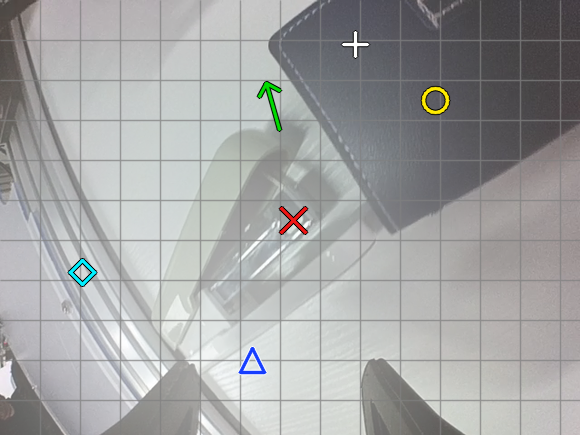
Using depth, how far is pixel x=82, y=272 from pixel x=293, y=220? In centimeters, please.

I'd say 17.0 cm.

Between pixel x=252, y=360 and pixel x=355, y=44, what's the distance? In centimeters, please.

The distance is about 14.4 cm.

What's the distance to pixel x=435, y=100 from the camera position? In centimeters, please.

That's 7.2 cm.

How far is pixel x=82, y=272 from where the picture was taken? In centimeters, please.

Its depth is about 18.4 cm.

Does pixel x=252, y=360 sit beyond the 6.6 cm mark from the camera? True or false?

True

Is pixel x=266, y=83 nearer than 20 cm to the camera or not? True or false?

True

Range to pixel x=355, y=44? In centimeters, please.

About 7.6 cm from the camera.

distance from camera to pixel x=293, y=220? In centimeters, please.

It's 10.1 cm away.

